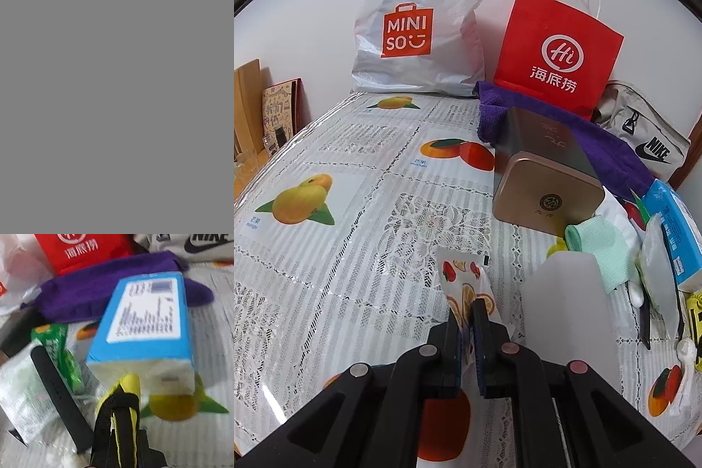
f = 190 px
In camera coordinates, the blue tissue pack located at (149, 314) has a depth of 0.175 m.
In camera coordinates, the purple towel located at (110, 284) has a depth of 0.403 m.
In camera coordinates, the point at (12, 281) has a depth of 0.457 m.
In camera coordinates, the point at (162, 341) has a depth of 0.147 m.
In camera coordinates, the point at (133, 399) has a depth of 0.111 m.
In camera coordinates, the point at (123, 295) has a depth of 0.218 m.
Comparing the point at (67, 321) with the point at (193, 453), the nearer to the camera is the point at (193, 453).
